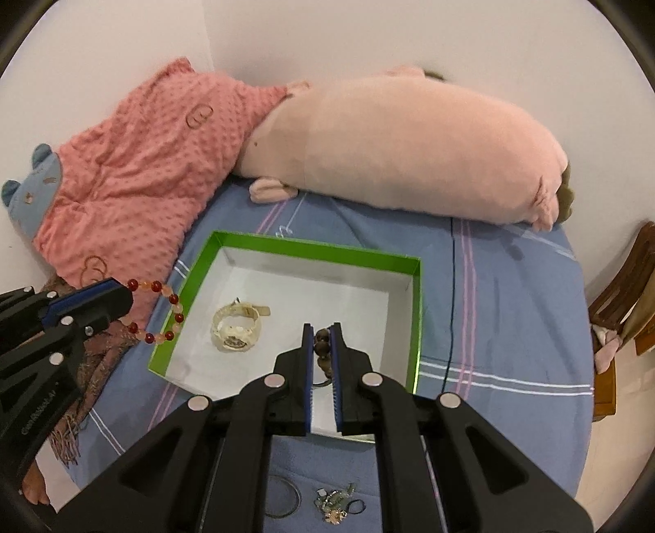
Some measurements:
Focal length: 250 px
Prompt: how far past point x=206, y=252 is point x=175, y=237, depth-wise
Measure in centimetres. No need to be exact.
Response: Point x=175, y=237 is farther by 6 cm.

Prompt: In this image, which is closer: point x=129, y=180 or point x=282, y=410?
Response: Point x=282, y=410, by the look of it.

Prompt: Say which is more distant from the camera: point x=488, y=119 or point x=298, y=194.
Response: Point x=298, y=194 is further.

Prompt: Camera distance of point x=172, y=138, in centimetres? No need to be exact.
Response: Around 34 cm.

